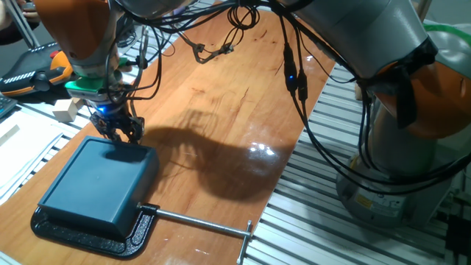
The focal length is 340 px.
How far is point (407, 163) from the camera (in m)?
0.653
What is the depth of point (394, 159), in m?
0.659
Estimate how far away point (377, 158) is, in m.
0.678
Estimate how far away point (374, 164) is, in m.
0.684
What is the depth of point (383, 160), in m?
0.670
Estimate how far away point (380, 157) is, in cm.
67.3
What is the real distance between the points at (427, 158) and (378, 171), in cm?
9.2
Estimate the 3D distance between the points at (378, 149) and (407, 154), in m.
0.052
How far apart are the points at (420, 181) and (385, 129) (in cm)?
12.2
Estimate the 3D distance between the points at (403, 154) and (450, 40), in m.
0.222
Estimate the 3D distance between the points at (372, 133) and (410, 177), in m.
0.110
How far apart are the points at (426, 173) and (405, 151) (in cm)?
6.0
